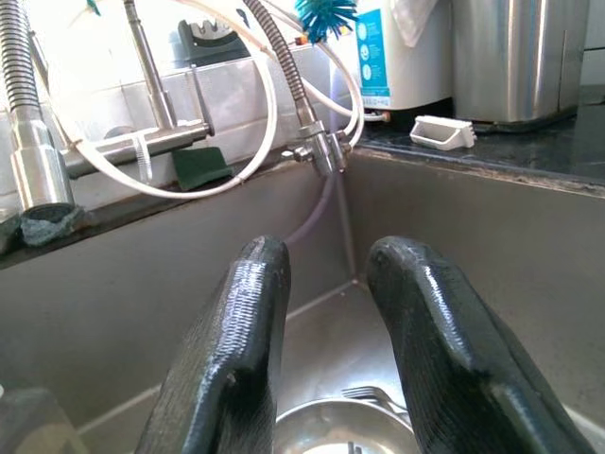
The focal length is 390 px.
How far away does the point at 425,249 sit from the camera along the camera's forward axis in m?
0.084

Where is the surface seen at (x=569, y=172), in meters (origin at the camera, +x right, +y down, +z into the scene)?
(0.198, -0.040, 0.282)

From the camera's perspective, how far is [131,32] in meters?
0.372

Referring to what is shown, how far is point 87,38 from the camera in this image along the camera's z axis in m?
0.377

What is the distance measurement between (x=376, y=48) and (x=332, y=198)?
0.194 meters

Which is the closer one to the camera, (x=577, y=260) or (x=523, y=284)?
(x=577, y=260)

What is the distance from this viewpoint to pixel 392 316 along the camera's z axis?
0.088 metres

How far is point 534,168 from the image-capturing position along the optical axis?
0.303 meters

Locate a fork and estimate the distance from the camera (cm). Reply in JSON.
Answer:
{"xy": [372, 394], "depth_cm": 39.2}

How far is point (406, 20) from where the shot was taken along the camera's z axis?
40.2 cm

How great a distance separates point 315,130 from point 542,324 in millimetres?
269

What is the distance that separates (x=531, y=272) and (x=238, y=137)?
36.0 cm

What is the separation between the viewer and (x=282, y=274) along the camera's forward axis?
0.082 meters

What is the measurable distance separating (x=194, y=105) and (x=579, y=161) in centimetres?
38.5

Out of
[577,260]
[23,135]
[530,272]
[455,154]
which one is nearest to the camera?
[23,135]

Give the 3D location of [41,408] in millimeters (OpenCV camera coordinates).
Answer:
(-232, 159, 326)

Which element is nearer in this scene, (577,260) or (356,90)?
(577,260)

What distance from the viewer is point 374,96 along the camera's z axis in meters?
0.494
